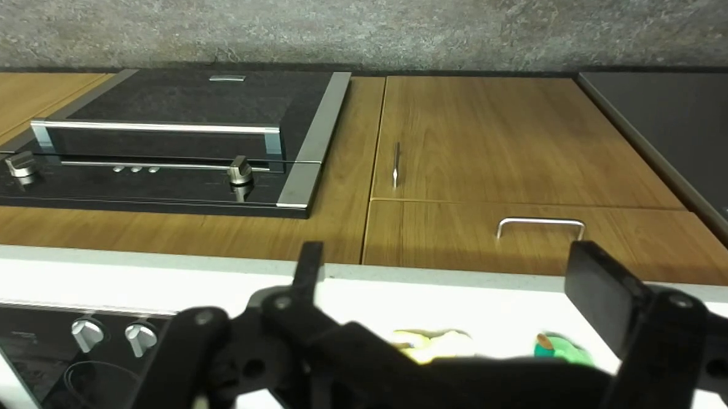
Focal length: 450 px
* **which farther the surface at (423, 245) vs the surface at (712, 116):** the surface at (712, 116)
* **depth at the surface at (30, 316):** 0.612 m
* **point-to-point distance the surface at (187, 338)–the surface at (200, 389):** 0.017 m
